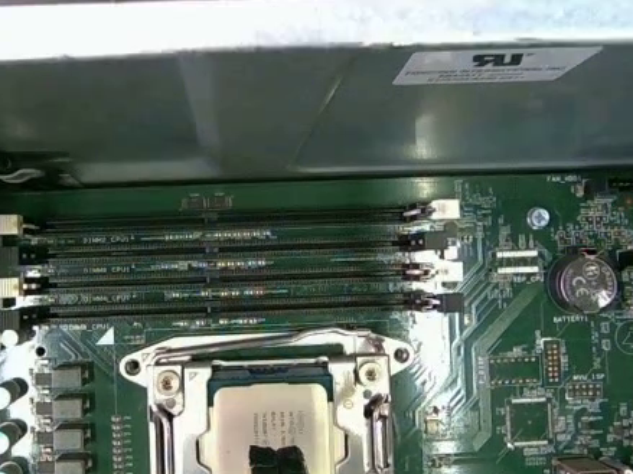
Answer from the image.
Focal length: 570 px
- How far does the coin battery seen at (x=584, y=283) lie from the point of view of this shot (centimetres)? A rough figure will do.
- about 20 cm
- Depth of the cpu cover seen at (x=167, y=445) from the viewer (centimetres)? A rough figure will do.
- about 19 cm
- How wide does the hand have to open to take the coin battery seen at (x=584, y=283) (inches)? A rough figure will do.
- about 1 in
